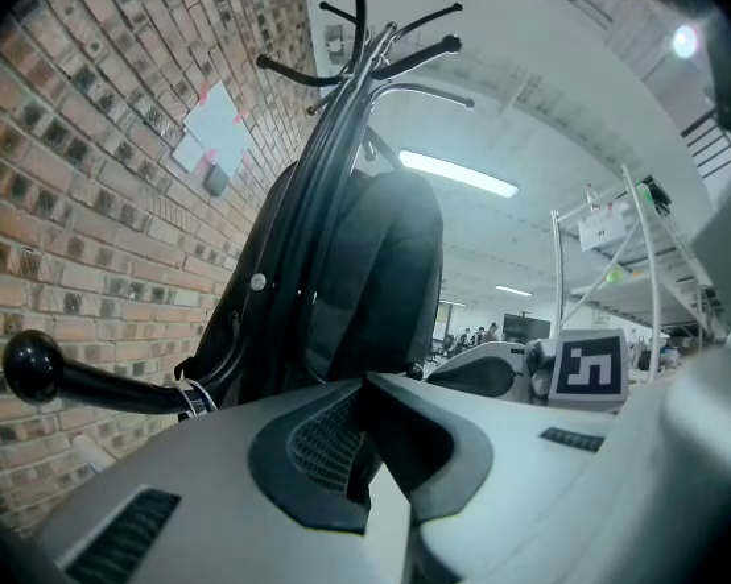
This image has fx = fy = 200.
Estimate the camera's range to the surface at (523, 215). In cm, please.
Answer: Approximately 207.1 cm.
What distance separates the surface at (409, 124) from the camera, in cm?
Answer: 136.3 cm or so.
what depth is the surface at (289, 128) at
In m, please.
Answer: Somewhere near 0.784 m.
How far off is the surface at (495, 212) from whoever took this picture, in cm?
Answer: Close to 221.3 cm.
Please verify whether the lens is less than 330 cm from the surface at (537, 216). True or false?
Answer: True
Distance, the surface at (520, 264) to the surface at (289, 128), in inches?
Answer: About 167.0 in apart.
